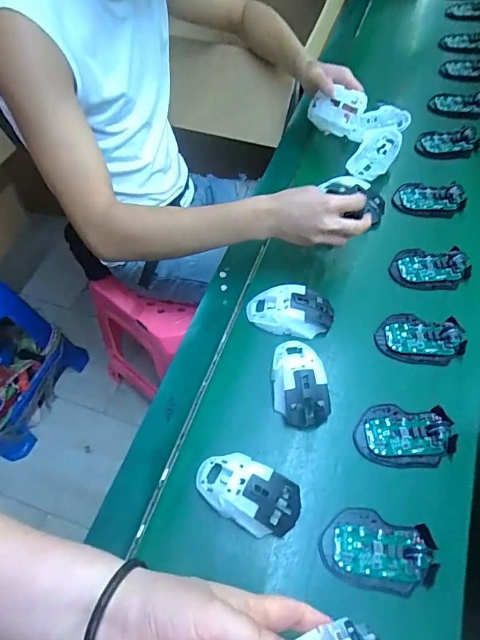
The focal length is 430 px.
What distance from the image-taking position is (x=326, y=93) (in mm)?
693

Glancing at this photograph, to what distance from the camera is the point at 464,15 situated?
1053 mm

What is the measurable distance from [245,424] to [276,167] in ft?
1.727

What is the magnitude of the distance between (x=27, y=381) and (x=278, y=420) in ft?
3.084

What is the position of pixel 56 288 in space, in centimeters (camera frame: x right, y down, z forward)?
(-62.7, -10.8, 150.4)

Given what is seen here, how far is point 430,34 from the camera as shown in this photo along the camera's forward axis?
3.360 feet

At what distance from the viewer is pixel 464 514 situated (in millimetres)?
461

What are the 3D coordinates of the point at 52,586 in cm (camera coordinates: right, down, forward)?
(-11.1, 15.8, 25.5)

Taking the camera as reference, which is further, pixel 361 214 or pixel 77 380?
pixel 77 380

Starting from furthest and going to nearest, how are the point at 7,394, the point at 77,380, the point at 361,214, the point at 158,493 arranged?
the point at 77,380 > the point at 7,394 > the point at 361,214 > the point at 158,493

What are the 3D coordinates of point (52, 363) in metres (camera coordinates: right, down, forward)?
(-0.550, 0.128, 1.281)

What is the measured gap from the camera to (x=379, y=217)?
690 mm

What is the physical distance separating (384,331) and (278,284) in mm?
157

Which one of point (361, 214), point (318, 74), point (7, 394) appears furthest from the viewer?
point (7, 394)

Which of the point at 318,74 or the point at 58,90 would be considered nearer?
the point at 58,90

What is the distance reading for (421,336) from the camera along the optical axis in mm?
576

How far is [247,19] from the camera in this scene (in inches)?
33.20

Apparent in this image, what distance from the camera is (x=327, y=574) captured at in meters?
0.432

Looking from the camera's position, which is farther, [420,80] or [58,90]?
[420,80]

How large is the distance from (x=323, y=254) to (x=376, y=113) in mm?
330

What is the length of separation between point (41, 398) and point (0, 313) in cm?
31.1

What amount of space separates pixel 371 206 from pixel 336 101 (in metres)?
0.171

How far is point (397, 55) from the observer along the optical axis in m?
0.982
